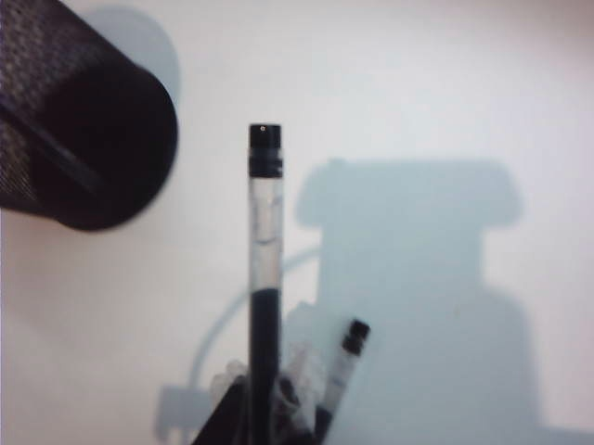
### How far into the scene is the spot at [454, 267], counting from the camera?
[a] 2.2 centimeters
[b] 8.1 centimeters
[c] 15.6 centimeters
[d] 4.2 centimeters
[c]

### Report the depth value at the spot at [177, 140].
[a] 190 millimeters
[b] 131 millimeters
[a]

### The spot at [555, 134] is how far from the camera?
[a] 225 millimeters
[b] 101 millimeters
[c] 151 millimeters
[c]

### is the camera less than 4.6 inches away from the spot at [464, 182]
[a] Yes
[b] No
[b]

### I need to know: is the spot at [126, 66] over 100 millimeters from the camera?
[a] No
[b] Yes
[b]

